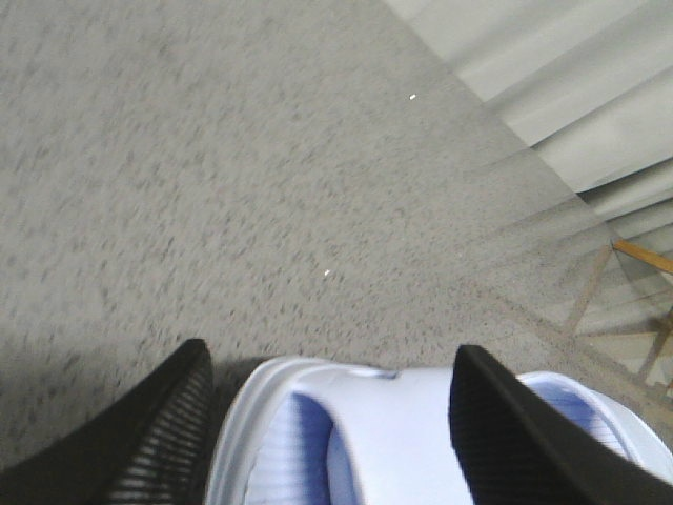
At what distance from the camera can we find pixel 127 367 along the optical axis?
0.593 ft

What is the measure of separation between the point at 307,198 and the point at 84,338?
14.8cm

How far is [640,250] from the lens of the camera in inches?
34.00

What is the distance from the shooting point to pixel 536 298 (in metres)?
0.51

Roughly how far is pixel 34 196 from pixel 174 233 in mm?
53

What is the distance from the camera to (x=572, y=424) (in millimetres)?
84

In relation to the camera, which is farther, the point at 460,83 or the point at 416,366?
the point at 460,83

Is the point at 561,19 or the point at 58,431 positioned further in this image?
the point at 561,19

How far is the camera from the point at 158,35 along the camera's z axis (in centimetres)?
25.2

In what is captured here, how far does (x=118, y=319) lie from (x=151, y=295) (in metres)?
0.02

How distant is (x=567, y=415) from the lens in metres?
0.25

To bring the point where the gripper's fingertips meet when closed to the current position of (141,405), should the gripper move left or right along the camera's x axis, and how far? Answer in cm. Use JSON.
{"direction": "left", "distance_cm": 3.0}

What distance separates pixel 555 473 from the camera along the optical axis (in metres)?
0.07

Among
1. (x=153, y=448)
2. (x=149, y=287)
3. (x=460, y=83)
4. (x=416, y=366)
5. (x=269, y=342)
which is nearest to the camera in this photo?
(x=153, y=448)

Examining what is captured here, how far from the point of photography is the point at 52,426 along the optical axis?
0.16 meters

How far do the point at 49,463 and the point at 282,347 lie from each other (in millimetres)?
173

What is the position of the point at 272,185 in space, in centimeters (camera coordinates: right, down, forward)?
(-3.4, -2.4, 27.5)

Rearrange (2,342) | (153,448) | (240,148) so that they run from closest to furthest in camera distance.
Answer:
(153,448), (2,342), (240,148)

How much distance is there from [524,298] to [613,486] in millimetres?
443

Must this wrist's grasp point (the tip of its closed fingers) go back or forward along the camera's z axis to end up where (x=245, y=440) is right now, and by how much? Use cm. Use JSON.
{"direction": "forward", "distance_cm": 4.8}

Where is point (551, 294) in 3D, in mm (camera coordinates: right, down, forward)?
(227, 66, 551)

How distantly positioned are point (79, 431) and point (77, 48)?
186 mm

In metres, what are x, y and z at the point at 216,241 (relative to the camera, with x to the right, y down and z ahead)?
(-0.054, 0.004, 0.231)

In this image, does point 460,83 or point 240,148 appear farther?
point 460,83

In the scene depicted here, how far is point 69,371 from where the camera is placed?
0.17 m

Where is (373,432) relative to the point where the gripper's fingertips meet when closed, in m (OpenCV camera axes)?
(0.014, 0.041, 0.074)

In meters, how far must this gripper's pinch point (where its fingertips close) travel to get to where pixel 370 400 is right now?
0.09
